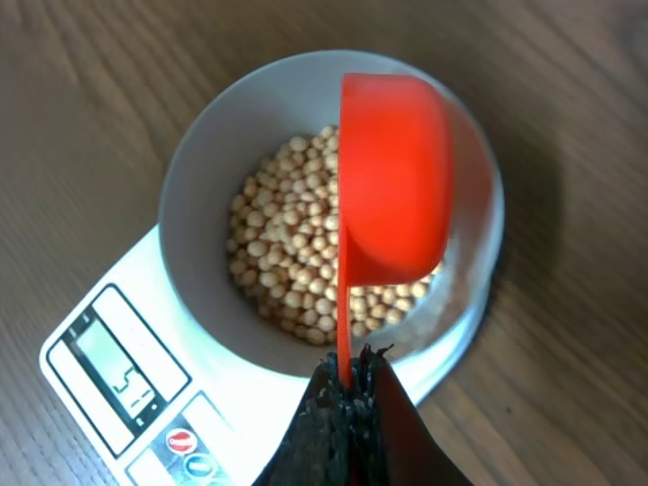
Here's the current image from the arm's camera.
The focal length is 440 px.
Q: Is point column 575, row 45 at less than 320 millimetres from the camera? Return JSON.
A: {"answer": true}
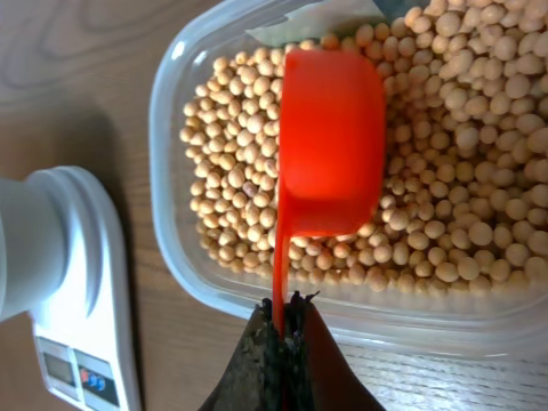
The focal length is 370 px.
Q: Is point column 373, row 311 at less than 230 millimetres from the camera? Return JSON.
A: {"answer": true}
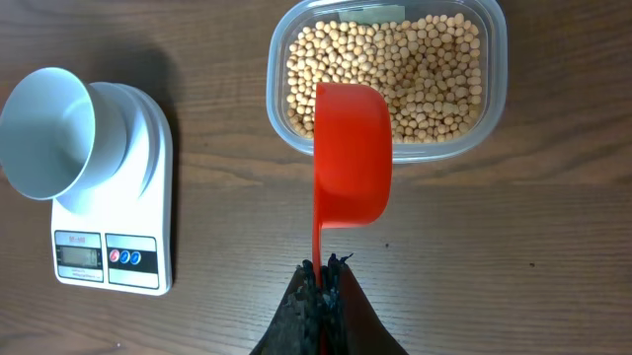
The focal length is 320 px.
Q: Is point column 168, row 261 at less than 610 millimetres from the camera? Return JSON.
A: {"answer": true}
